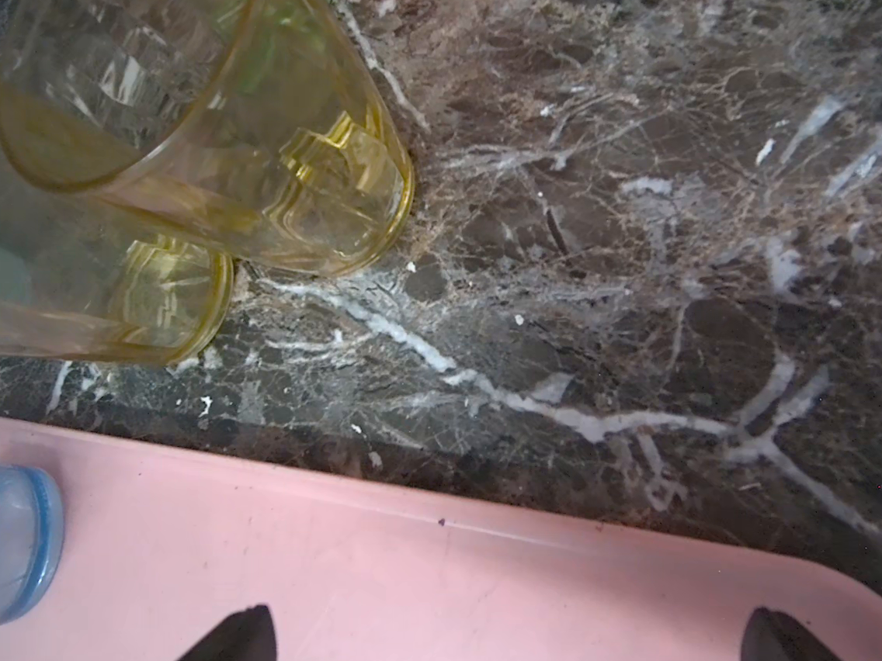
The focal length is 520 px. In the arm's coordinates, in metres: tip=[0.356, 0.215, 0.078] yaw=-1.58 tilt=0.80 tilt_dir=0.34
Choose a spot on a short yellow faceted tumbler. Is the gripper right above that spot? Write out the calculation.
Short yellow faceted tumbler: pixel (217, 121)
Going straight down, the gripper lands at: (569, 588)
Offset right in the image ≈ -0.053 m
Offset up in the image ≈ 0.096 m
Image right, in the arm's axes = (cos(yaw), sin(yaw)) = (cos(-1.58), sin(-1.58)) = (-0.009, -1.000)
Image up, in the arm's axes = (-sin(yaw), cos(yaw)) = (1.000, -0.009)
Move = offset right · image right + offset up · image up = -0.053 · (-0.009, -1.000) + 0.096 · (1.000, -0.009) = (0.096, 0.052) m
Goal = tip + move = (0.356, 0.215) + (0.096, 0.052) = (0.452, 0.267) m
Length of the move = √(0.096² + 0.052²) = 0.109 m
Lined up (within 0.02 m)? 0.109 ≥ 0.02, so no
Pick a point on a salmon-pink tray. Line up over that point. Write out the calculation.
Salmon-pink tray: pixel (507, 648)
Going straight down, the gripper lands at: (569, 588)
Offset right in the image ≈ -0.019 m
Offset up in the image ≈ -0.016 m
Image right, in the arm's axes = (cos(yaw), sin(yaw)) = (cos(-1.58), sin(-1.58)) = (-0.009, -1.000)
Image up, in the arm's axes = (-sin(yaw), cos(yaw)) = (1.000, -0.009)
Move = offset right · image right + offset up · image up = -0.019 · (-0.009, -1.000) + (-0.016) · (1.000, -0.009) = (-0.016, 0.019) m
Goal = tip + move = (0.356, 0.215) + (-0.016, 0.019) = (0.340, 0.234) m
Length of the move = √((-0.016)² + 0.019²) = 0.025 m
Lined up already (within 0.02 m)? 0.025 ≥ 0.02, so no
